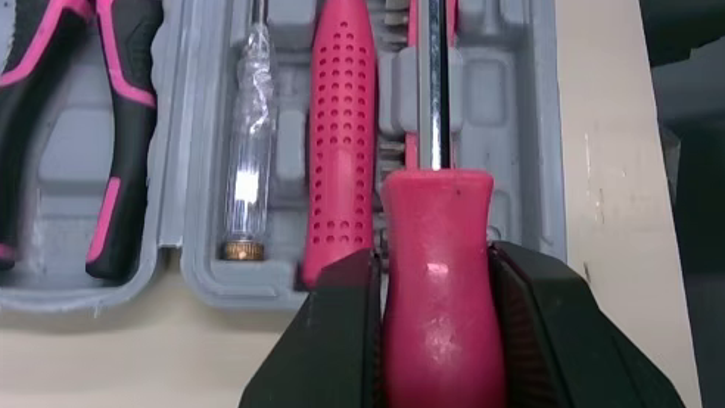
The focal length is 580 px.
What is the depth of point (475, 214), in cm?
9.2
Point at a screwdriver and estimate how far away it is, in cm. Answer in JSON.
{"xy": [341, 159], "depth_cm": 18.9}
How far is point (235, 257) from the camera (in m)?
0.187
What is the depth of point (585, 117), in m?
0.214
